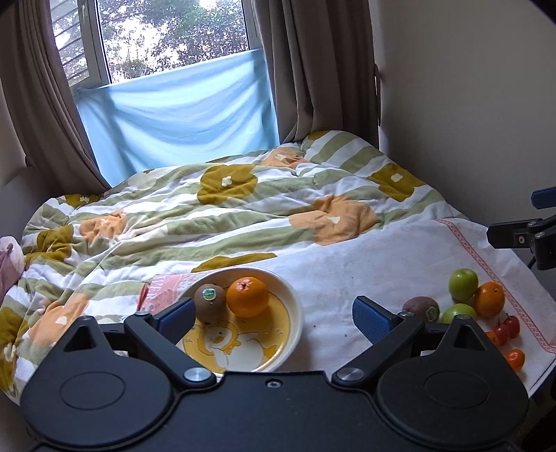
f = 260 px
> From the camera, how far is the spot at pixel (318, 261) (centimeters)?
Around 45.8cm.
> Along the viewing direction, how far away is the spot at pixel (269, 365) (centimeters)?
Around 30.0cm.
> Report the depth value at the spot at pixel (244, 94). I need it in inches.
Around 53.3in.
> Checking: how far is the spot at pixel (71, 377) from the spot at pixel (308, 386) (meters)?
Around 0.066m.
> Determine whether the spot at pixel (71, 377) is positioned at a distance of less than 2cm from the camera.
No.
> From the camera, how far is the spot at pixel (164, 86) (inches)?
Around 47.2in.
